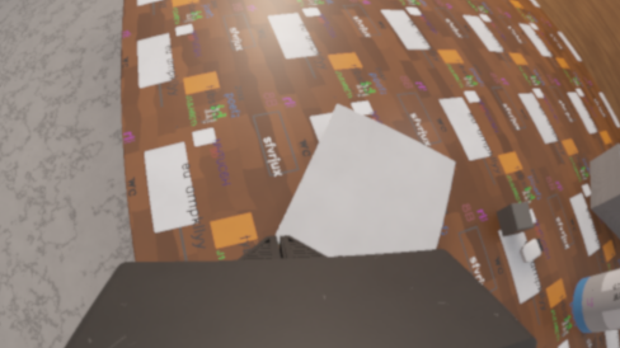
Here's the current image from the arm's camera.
tcp to the box at x=369, y=191 along the approach axis, how far -> 9.3 cm.
how far left right up down to get on the plug at x=531, y=250 -> 28.1 cm right, 6.4 cm down.
In the hand cam, gripper up or down to aim squarely at the bottle at x=613, y=296? -> Down.
Is the gripper more to the left than the cube at x=515, y=219 is? -> Yep.
